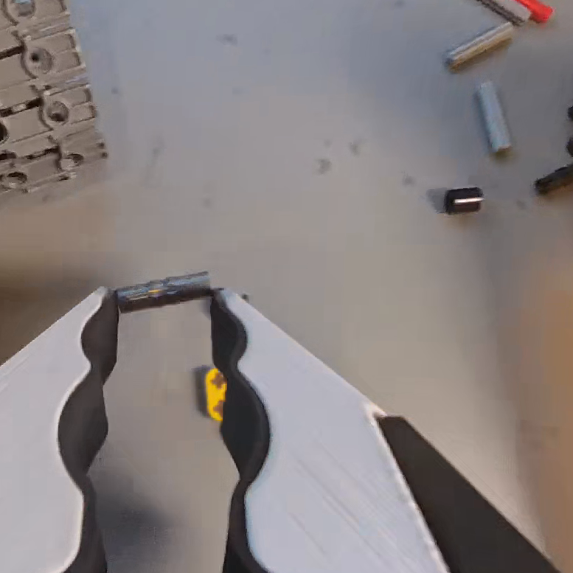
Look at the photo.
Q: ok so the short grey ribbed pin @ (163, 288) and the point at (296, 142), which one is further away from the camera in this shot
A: The point at (296, 142).
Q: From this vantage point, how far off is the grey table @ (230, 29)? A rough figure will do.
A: Approximately 211 millimetres.
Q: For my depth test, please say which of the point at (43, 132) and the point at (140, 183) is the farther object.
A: The point at (140, 183).
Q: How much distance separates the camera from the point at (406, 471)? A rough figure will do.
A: Approximately 87 millimetres.
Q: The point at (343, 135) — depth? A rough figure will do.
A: Approximately 207 millimetres.
